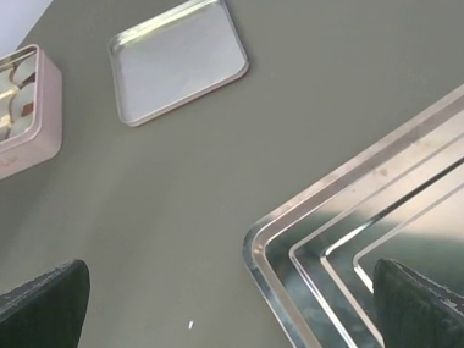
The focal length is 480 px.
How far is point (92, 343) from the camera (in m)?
0.495
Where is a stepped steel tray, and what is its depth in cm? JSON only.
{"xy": [437, 225], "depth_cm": 43.5}
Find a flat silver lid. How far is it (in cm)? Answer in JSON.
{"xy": [178, 56], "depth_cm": 66.8}
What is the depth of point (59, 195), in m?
0.615
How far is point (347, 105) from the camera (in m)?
0.533
